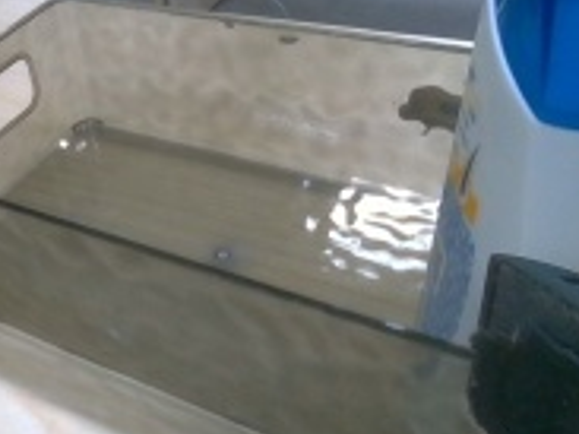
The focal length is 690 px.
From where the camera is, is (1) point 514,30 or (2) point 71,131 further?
(2) point 71,131

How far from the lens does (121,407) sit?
0.804 feet

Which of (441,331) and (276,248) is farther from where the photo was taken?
(276,248)

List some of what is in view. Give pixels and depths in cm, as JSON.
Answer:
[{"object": "bottle", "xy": [567, 99], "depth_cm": 14.2}, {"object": "bin", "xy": [156, 289], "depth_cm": 20.8}]

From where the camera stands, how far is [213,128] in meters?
0.363

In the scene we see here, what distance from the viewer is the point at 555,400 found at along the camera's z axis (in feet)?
0.290

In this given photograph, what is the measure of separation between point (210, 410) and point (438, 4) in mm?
1743

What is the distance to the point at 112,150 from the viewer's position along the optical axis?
371 mm

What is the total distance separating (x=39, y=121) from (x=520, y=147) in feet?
0.893

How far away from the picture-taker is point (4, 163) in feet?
1.096

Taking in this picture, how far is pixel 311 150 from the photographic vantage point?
0.347 meters

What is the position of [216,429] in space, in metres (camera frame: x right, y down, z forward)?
(-0.026, 0.075, 0.240)

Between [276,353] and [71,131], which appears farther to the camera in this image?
[71,131]

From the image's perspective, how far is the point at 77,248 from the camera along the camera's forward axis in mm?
211

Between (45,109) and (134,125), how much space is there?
0.167 ft

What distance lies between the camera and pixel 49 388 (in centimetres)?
25.0

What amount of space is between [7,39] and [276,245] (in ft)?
0.534

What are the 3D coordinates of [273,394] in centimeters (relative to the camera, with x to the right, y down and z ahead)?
(-0.6, 5.6, 21.9)
